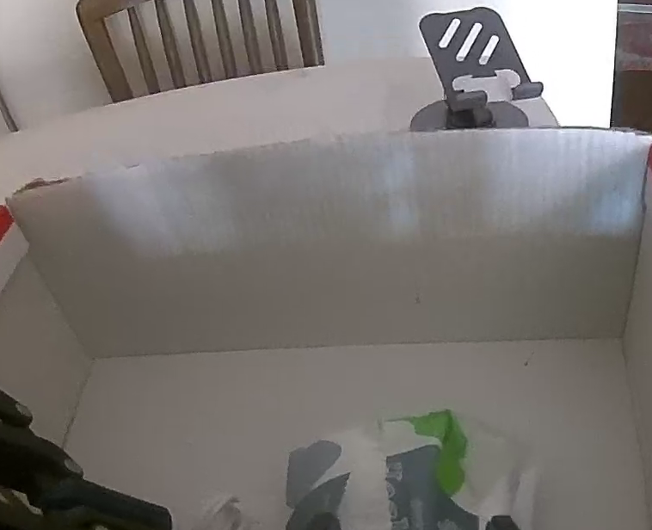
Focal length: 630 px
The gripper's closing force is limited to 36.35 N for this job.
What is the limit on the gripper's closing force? The closing force is limited to 36.35 N.
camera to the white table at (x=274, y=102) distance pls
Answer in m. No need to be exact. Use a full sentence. The white table at (x=274, y=102) is at a depth of 0.53 m.
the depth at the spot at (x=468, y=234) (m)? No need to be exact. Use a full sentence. From where the picture was taken, the spot at (x=468, y=234) is about 0.25 m away.
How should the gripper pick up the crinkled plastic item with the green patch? pinch a raised fold gently
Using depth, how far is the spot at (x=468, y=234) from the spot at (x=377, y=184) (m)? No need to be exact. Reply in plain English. Straight-line distance, the spot at (x=468, y=234) to the spot at (x=377, y=184): 0.04 m.
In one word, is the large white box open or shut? open
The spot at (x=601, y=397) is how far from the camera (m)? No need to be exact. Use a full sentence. The camera sees the spot at (x=601, y=397) at a depth of 0.25 m.
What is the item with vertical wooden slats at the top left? the back of a chair
